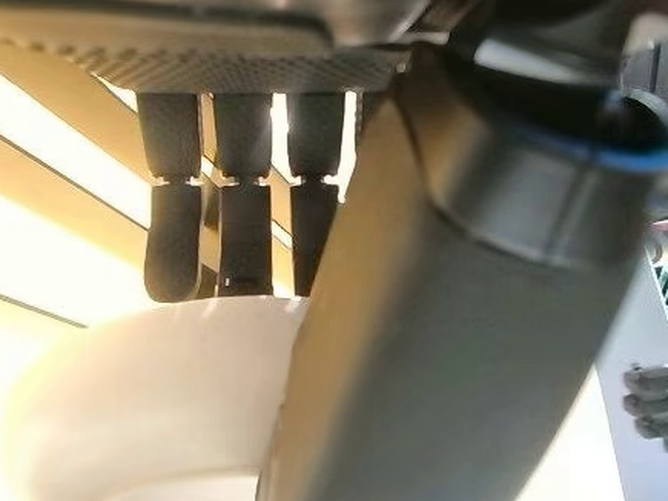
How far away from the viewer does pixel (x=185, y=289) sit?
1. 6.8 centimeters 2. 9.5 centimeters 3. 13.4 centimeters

3. 13.4 centimeters

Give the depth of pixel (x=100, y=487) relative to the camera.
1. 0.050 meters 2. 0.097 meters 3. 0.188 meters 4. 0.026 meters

2. 0.097 meters

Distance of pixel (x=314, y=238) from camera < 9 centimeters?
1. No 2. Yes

1. No

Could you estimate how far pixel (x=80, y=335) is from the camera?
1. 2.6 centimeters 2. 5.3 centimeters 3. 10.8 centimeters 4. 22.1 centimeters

3. 10.8 centimeters

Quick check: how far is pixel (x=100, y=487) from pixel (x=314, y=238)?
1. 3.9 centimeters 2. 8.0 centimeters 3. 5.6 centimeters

2. 8.0 centimeters

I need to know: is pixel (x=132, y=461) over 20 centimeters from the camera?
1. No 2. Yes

1. No

